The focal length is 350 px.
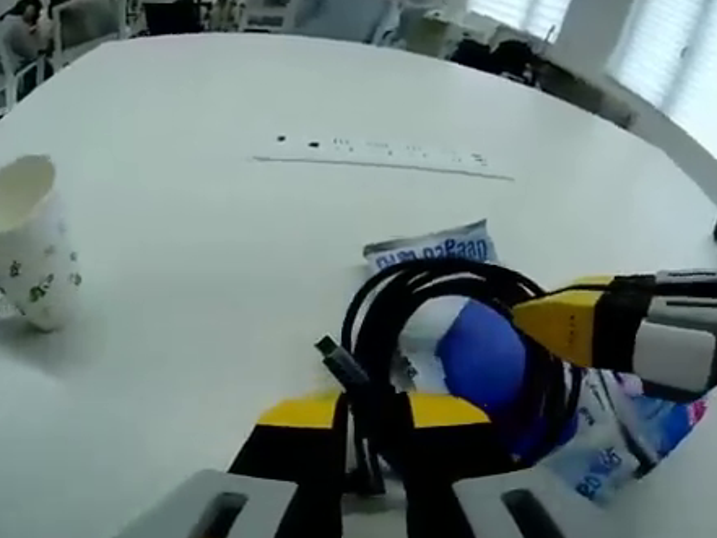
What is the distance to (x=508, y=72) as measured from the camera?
6.519 ft

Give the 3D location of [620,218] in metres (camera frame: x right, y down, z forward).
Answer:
(0.375, -0.066, 0.387)

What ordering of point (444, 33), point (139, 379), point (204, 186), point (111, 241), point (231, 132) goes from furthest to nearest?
point (444, 33)
point (231, 132)
point (204, 186)
point (111, 241)
point (139, 379)

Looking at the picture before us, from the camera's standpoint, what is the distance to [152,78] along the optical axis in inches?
15.21

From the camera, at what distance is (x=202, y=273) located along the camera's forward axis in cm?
19.5

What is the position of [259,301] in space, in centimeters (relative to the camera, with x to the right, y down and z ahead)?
(-5.7, 1.9, 19.2)

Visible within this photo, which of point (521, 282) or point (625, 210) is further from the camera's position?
point (625, 210)

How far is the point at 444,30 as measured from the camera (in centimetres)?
234.1

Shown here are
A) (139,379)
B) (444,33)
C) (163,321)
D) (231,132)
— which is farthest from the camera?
(444,33)

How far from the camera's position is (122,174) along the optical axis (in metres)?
0.238

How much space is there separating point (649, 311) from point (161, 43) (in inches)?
33.48

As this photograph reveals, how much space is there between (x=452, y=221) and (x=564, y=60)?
119.65 inches

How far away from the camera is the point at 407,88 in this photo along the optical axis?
515 millimetres

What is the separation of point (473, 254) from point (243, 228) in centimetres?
16.3

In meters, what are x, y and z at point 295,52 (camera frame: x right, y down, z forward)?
(-0.123, -0.409, 0.557)

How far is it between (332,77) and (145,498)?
0.551m

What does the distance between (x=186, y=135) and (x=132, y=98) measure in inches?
6.18

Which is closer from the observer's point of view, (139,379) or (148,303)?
(139,379)

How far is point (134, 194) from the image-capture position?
0.740ft

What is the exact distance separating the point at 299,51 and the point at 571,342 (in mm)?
672

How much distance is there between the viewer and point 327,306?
0.199m

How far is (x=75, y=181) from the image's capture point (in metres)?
0.219
